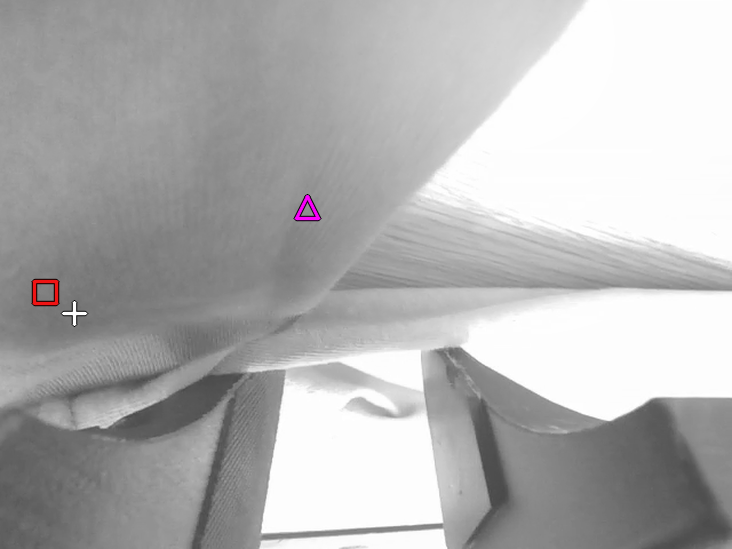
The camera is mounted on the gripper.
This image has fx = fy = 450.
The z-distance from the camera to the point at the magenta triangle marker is 9.8 cm.
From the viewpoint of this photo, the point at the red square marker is 9.1 cm away.
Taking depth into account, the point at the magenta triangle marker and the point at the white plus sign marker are 5.5 cm apart.
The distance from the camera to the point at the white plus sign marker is 9.6 cm.
